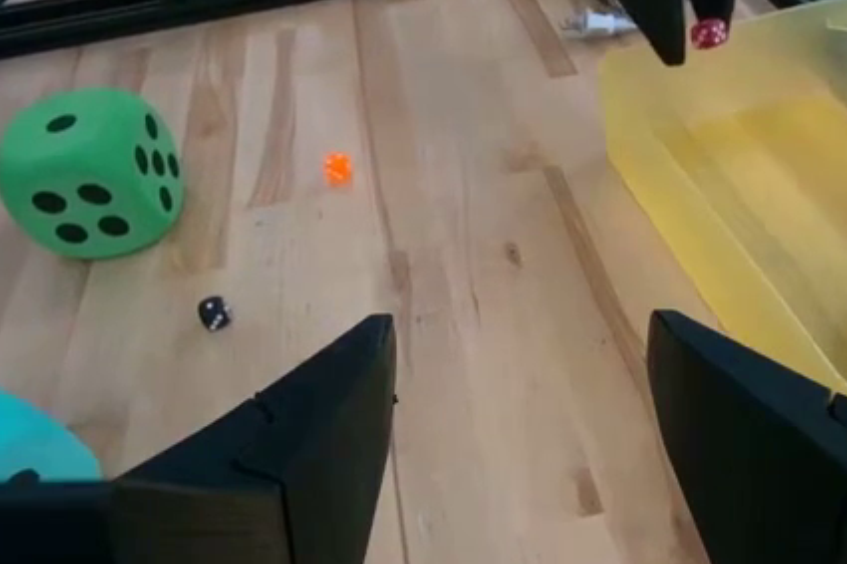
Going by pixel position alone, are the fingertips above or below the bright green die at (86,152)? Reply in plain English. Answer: The fingertips appear below the bright green die at (86,152) in the picture.
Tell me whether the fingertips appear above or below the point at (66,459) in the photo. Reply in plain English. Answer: In the photo, the fingertips are above the point at (66,459).
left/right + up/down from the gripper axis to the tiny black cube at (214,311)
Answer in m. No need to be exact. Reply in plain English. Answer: The sideways and vertical offset from the gripper's axis to the tiny black cube at (214,311) is 0.16m to the left and 0.11m down.
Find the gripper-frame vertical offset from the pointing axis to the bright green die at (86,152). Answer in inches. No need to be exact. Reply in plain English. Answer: The TCP, moving up or down in the gripper's own frame to center on the bright green die at (86,152), needs to go 1in down.
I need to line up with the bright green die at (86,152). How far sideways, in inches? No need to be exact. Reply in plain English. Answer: In the left-right direction, the bright green die at (86,152) is displaced from the claw by 9in to the left.
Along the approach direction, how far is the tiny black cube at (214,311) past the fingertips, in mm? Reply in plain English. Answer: In the pointing direction, the distance still to close between the jaws and the tiny black cube at (214,311) is 227mm.
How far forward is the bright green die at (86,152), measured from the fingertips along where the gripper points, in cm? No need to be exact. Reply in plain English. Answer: Moving straight along its axis, the tool tip reaches the level of the bright green die at (86,152) after 26cm.
